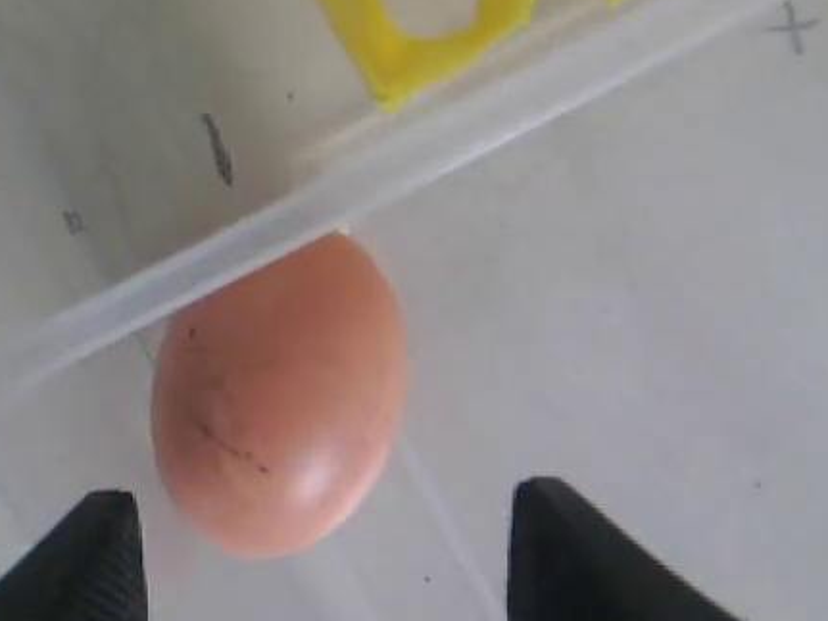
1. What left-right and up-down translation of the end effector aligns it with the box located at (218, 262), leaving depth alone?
left: 0.7 in, up: 0.6 in
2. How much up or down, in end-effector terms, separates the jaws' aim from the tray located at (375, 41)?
up: 2.3 in
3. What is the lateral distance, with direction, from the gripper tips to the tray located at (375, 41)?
right: 0.3 in
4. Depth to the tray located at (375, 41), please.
5.4 in
